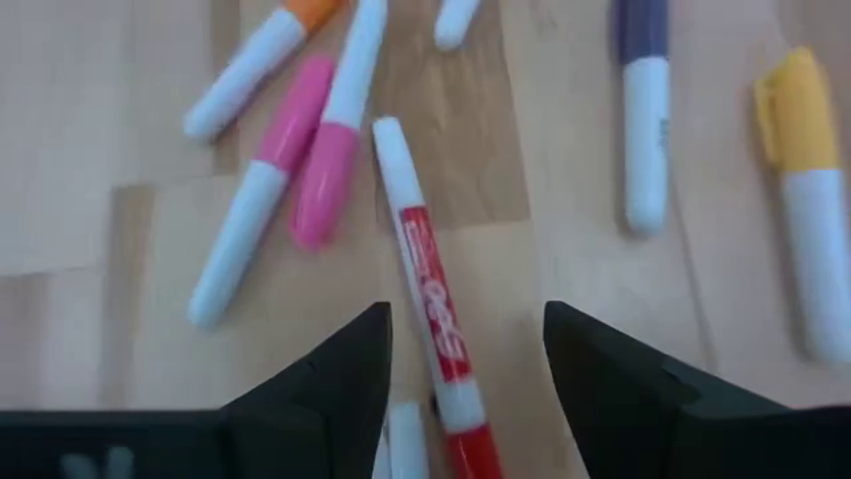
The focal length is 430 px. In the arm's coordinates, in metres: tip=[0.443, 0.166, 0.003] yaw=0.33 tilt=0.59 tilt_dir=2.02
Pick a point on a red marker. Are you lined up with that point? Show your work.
Red marker: pixel (435, 319)
Spot straight below the gripper: (468, 319)
Error right in the image ≈ -0.009 m
Error up in the image ≈ 0.000 m
Image right, in the arm's axes = (cos(yaw), sin(yaw)) = (cos(0.33), sin(0.33)) = (0.946, 0.324)
Image up, in the arm's axes = (-sin(yaw), cos(yaw)) = (-0.324, 0.946)
Move = error right * image right + error up * image up = -0.009 * (0.946, 0.324) + 0.000 * (-0.324, 0.946) = (-0.009, -0.003) m
Target = tip + move = (0.443, 0.166) + (-0.009, -0.003) = (0.434, 0.163) m
Distance to move = sqrt((-0.009)^2 + (-0.003)^2) = 0.009 m
Lined up (within 0.02 m)? 0.009 < 0.02, so yes
